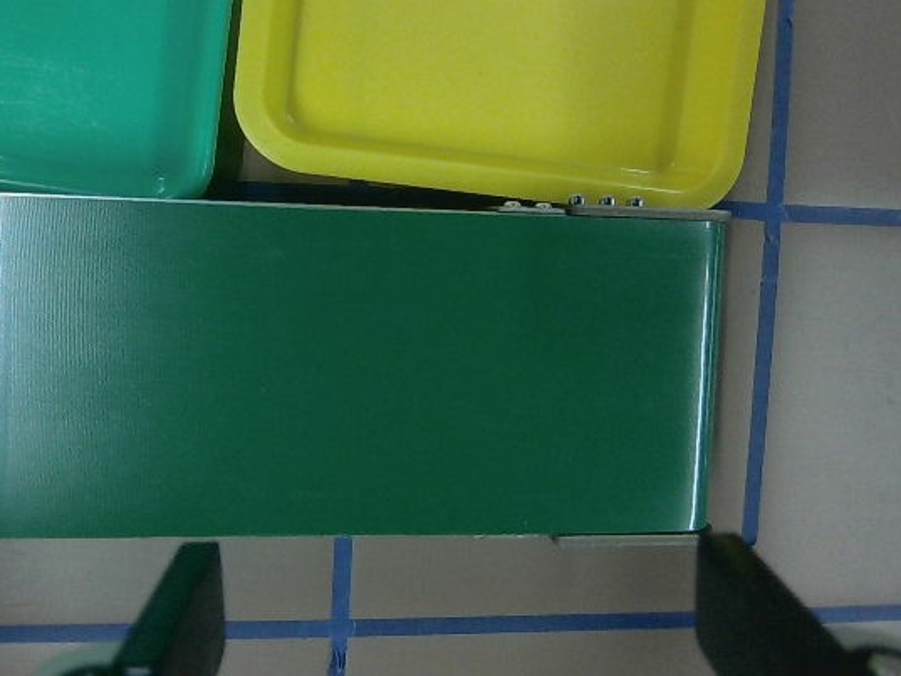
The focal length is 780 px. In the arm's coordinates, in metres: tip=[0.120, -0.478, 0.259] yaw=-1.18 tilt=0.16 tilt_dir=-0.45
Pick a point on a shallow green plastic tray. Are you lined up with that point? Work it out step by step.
Shallow green plastic tray: at (44, 12)
Where the gripper would land: (375, 399)
Offset right in the image: about -0.155 m
Offset up in the image: about 0.190 m
Image right, in the arm's axes = (cos(yaw), sin(yaw)) = (cos(-1.18), sin(-1.18)) = (0.381, -0.925)
Image up, in the arm's axes = (-sin(yaw), cos(yaw)) = (0.925, 0.381)
Move = offset right * image right + offset up * image up = -0.155 * (0.381, -0.925) + 0.190 * (0.925, 0.381) = (0.117, 0.216) m
Target = tip + move = (0.120, -0.478) + (0.117, 0.216) = (0.237, -0.262) m
Distance to move = sqrt(0.117^2 + 0.216^2) = 0.246 m
Lined up (within 0.02 m)? 0.246 >= 0.02, so no
